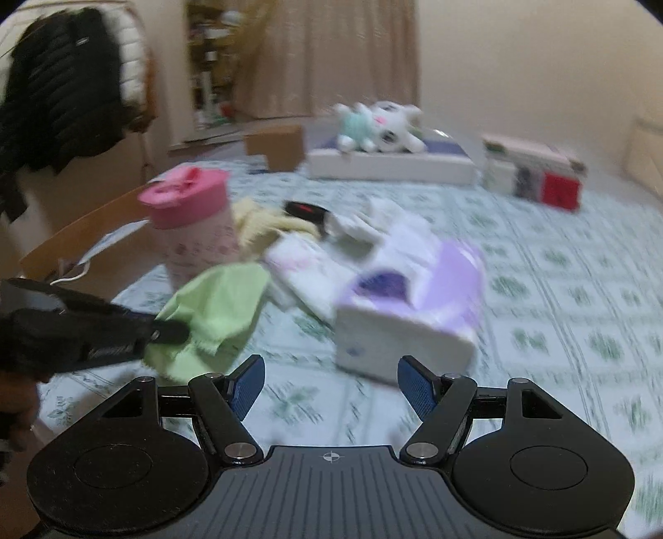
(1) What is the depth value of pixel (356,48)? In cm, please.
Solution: 166.4
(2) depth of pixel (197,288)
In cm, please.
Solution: 23.4
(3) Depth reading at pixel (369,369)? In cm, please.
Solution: 22.0
